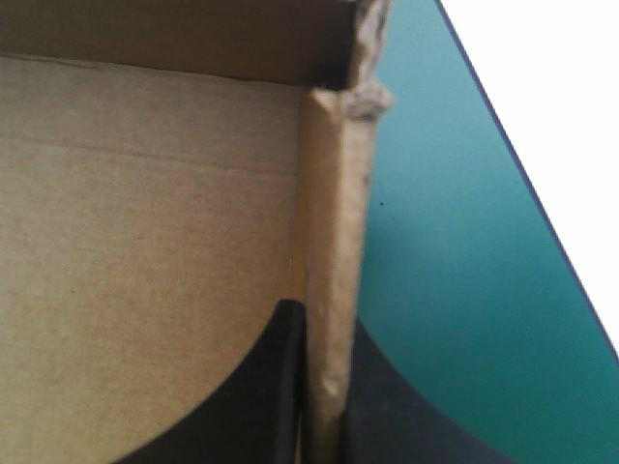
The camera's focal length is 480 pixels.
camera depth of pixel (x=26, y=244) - 21 cm
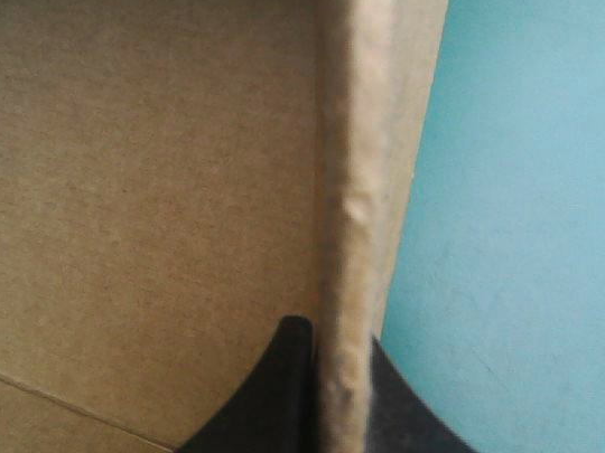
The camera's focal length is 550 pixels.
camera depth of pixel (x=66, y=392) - 22 cm
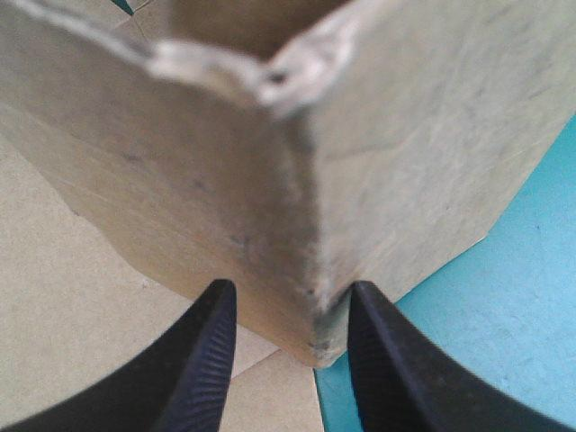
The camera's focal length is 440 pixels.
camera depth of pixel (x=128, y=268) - 26 cm
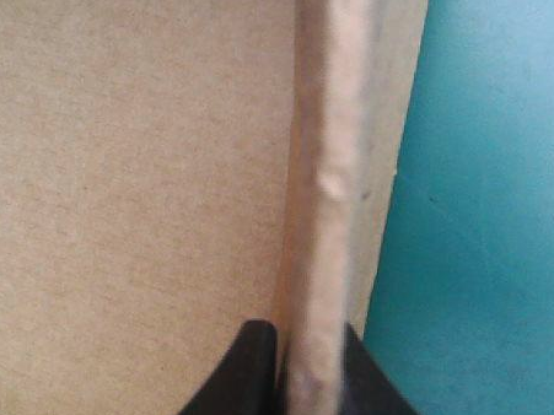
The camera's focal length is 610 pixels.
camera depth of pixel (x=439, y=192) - 17 cm
